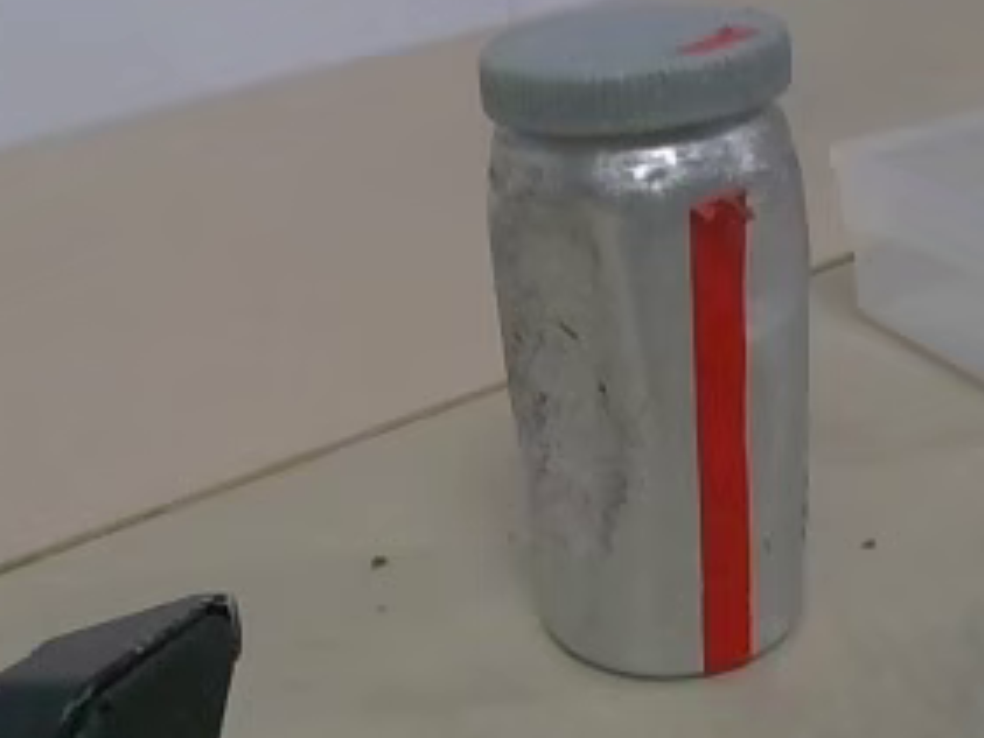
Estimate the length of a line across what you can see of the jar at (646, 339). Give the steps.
Physical span: about 5.1 cm
Edges: (506, 353), (806, 325)
Span in the image = sqrt((806 - 506)^2 + (353 - 325)^2) = 301 px
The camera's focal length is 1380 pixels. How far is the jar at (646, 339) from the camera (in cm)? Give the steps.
Depth = focal length * physical span / span in the image = 1380 * 5.1 / 301 = 23.4 cm
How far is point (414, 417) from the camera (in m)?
0.359
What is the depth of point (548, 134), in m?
0.210
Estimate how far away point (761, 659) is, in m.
0.254
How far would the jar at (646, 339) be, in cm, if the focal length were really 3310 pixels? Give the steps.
Depth = focal length * physical span / span in the image = 3310 * 5.1 / 301 = 56.1 cm
